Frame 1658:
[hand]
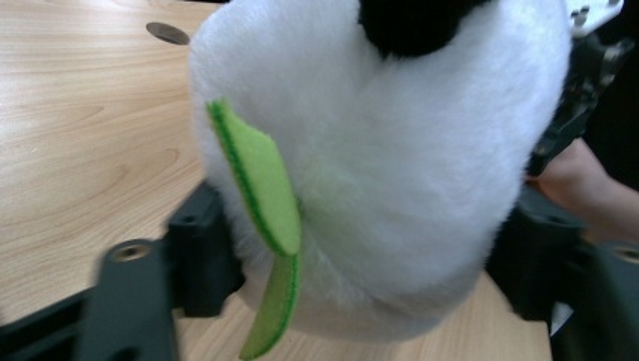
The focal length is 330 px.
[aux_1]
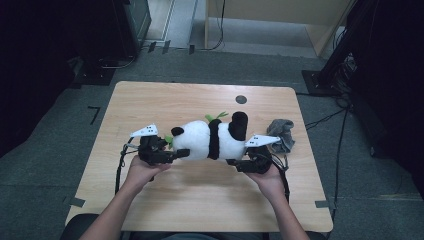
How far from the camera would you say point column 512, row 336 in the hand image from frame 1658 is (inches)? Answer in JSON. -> {"result_in": 11.0}
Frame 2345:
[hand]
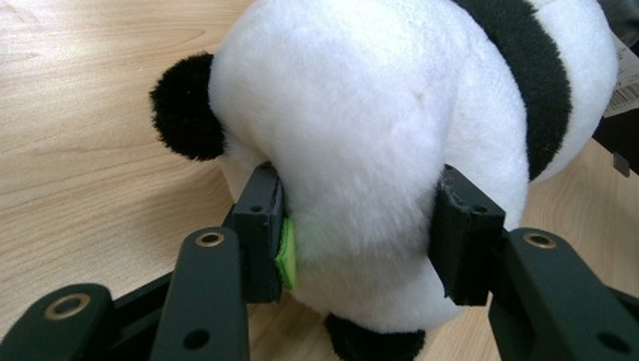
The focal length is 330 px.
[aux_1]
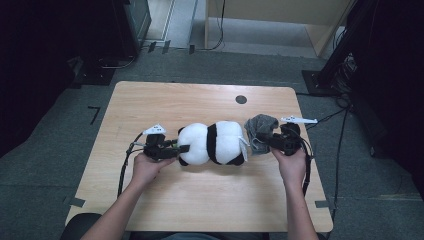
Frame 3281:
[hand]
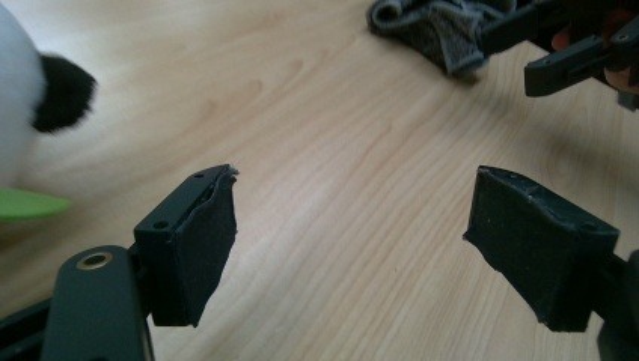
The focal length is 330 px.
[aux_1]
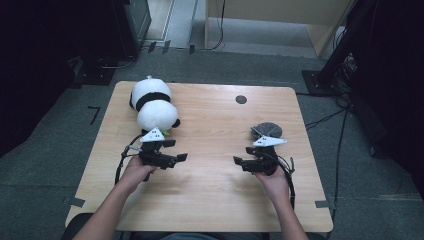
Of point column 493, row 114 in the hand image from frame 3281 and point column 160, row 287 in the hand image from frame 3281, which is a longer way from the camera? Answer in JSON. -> {"result": "point column 493, row 114 in the hand image from frame 3281"}
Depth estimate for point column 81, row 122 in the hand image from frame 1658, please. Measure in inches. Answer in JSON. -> {"result_in": 9.1}
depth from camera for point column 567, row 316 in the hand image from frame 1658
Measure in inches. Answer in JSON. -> {"result_in": 2.6}
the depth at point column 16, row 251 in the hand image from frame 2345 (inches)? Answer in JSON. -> {"result_in": 4.4}
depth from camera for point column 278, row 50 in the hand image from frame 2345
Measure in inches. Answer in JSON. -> {"result_in": 3.9}
